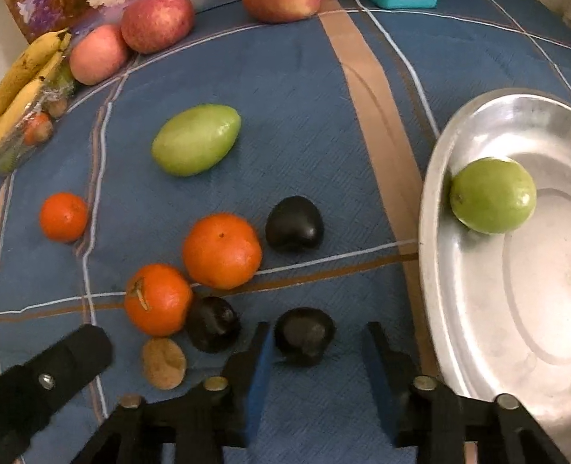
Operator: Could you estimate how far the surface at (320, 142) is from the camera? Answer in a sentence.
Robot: The surface at (320, 142) sits 15.5 cm from the camera.
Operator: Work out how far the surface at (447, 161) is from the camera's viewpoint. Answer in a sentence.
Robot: The camera depth at the surface at (447, 161) is 11.1 cm.
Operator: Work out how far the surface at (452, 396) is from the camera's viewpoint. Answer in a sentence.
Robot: The range from the camera to the surface at (452, 396) is 6.0 cm.
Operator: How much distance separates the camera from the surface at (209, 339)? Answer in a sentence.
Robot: The camera is separated from the surface at (209, 339) by 12.0 cm.
